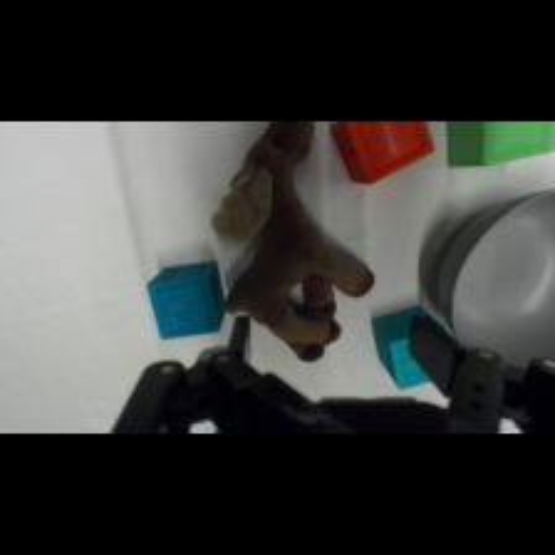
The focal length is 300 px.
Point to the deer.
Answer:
(283, 253)

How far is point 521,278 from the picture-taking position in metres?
0.315

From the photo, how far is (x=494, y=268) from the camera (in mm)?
311

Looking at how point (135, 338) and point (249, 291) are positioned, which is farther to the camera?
point (135, 338)

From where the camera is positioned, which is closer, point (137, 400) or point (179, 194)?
point (137, 400)

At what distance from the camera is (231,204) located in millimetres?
237

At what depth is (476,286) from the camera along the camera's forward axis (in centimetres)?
31.6

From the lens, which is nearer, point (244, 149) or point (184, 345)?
point (244, 149)

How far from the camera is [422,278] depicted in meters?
0.320

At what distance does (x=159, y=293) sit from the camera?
267 millimetres

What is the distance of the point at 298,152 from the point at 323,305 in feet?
0.476

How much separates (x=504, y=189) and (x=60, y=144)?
421 mm

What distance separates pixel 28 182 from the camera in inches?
11.07

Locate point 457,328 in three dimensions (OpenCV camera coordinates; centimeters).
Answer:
(18.2, 4.8, 30.5)

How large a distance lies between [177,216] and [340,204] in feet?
0.529

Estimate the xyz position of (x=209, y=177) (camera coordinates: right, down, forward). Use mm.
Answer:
(-66, -99, 284)

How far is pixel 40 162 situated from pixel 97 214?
2.52 inches

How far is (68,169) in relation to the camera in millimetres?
279
